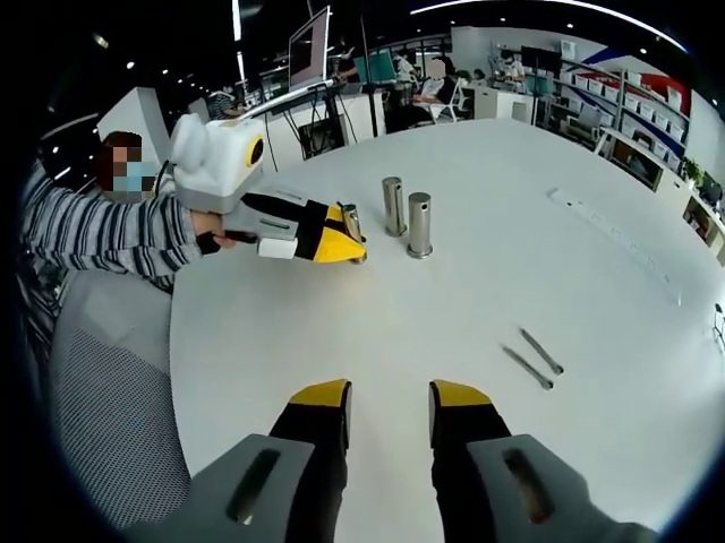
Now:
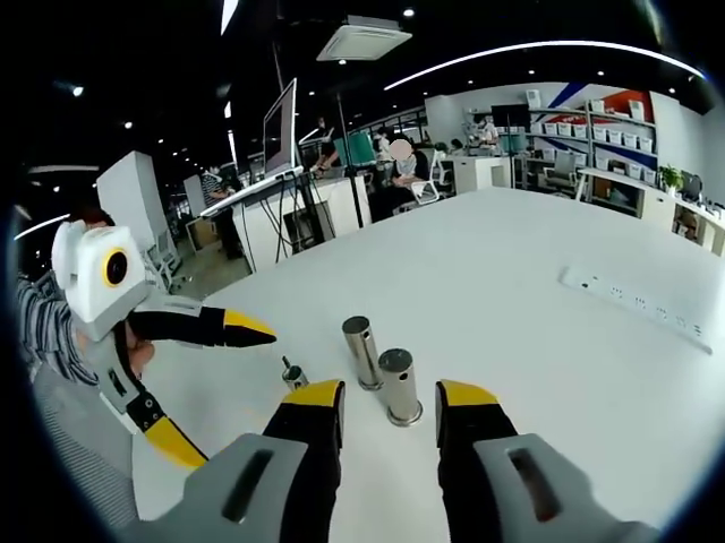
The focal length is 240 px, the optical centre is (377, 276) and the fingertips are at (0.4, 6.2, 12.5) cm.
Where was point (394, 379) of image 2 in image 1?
[417, 208]
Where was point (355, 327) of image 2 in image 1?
[390, 182]
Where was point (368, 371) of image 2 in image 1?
[395, 222]
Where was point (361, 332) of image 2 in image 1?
[395, 184]
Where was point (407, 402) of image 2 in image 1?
[422, 236]
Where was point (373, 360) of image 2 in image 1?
[400, 212]
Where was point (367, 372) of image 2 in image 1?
[394, 223]
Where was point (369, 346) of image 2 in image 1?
[399, 199]
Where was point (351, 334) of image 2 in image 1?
[388, 187]
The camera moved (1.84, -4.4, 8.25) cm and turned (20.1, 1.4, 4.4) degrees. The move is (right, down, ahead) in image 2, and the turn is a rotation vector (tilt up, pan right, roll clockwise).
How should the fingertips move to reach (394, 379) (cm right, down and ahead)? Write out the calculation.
Match in image 1: (417, 208)
Lens distortion: too large to triangulate
Depth by eye: about 12.2 cm
Right of the camera: about 0.9 cm
Down from the camera: about 5.6 cm
From the fingertips = (right, down, depth) - fingertips = (0.9, 5.6, 12.2) - (0.4, 6.2, 12.5) = (0.5, -0.6, -0.3) cm
Between the fingers? yes
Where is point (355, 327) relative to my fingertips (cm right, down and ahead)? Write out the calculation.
Match in image 1: (390, 182)
Lens distortion: too large to triangulate
Depth by eye: about 15.8 cm
Right of the camera = (x - centre x) * depth / focal length = (355 - 377) * 15.8 / 240 = -1.4 cm
Down from the camera = (y - centre y) * depth / focal length = (327 - 276) * 15.8 / 240 = 3.4 cm
From the fingertips = (right, down, depth) - fingertips = (-1.4, 3.4, 15.8) - (0.4, 6.2, 12.5) = (-1.8, -2.8, 3.3) cm
Between the fingers? no
